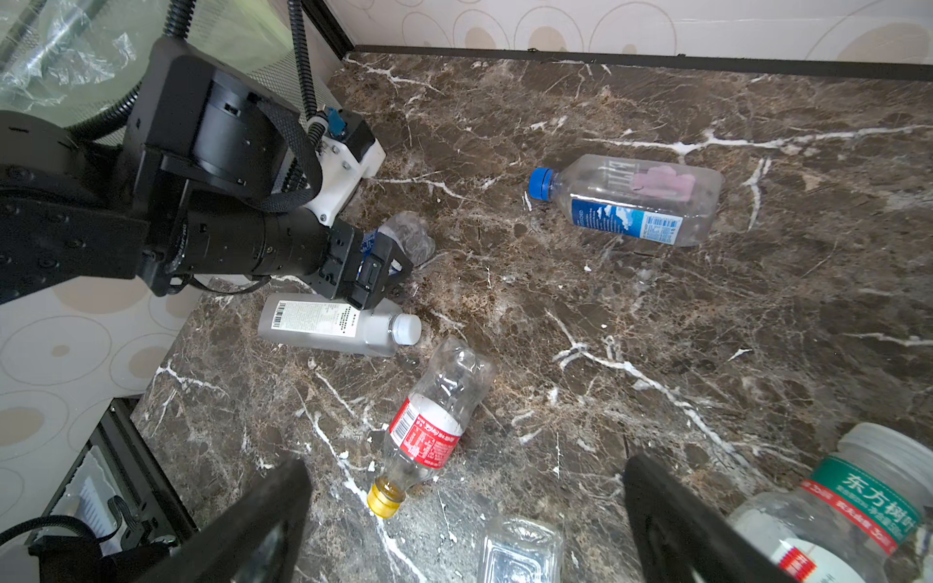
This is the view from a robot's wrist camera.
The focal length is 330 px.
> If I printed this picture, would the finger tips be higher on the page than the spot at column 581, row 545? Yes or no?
Yes
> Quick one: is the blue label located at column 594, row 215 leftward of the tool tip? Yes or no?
No
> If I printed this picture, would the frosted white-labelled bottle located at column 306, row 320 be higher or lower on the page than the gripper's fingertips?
Higher
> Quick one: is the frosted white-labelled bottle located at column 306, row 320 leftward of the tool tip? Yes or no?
Yes
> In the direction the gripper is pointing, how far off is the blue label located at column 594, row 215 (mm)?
About 236 mm
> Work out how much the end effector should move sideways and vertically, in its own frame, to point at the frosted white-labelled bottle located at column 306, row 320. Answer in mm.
176 mm to the left; 108 mm down
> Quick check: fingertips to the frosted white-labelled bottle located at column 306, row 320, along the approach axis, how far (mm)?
About 252 mm
